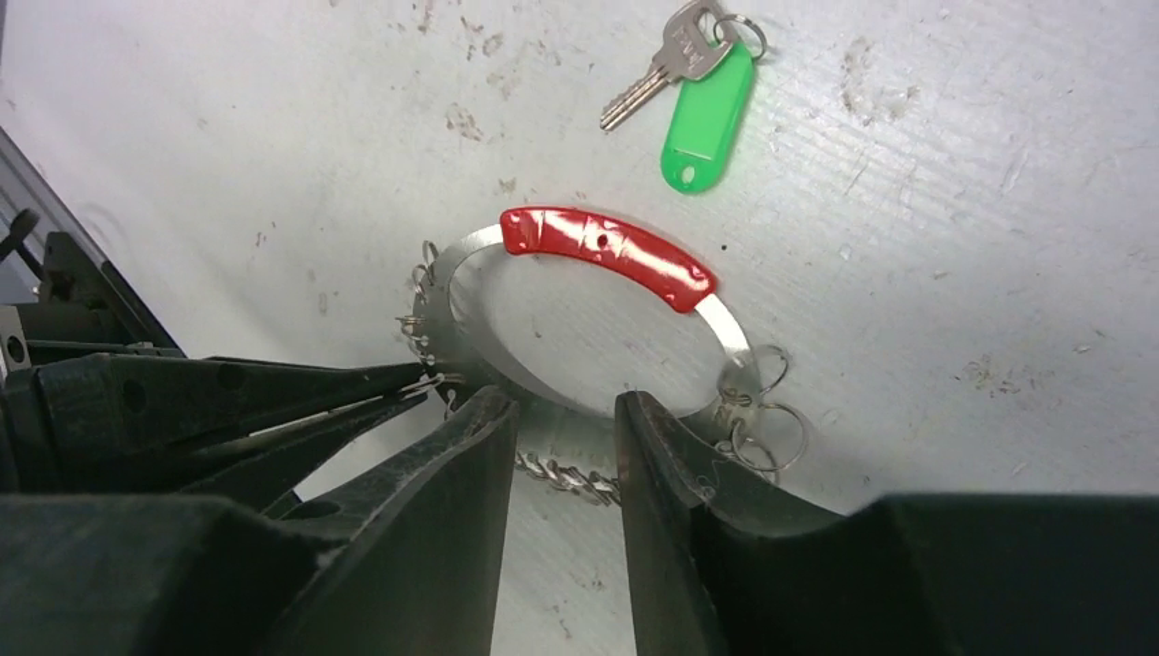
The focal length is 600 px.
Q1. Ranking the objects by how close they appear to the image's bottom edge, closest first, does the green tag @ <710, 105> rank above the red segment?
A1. no

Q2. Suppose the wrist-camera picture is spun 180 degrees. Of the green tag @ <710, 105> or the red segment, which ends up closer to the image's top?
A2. the red segment

